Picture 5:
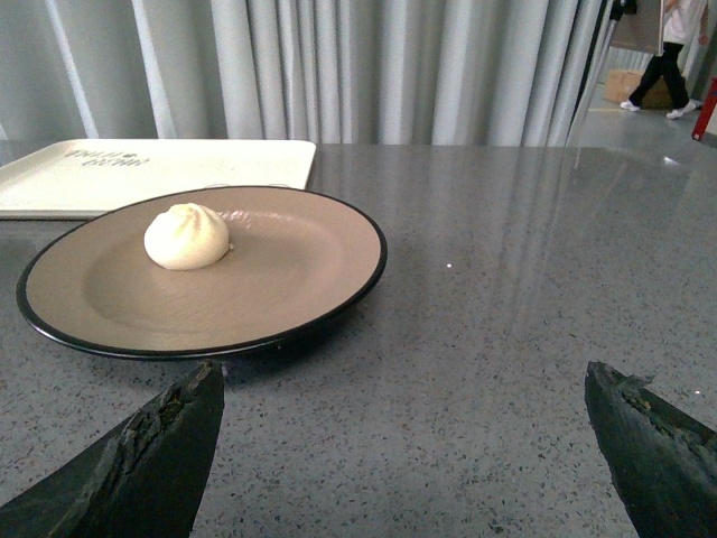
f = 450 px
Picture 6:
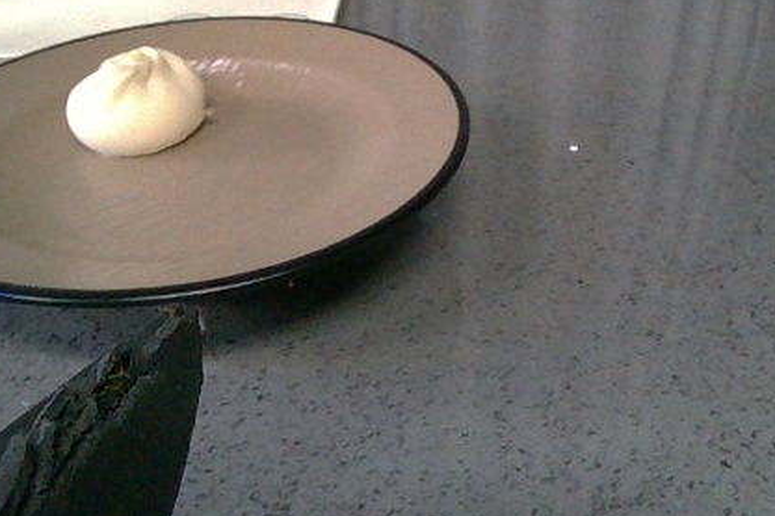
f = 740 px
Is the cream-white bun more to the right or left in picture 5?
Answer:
left
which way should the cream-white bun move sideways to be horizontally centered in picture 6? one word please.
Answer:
right
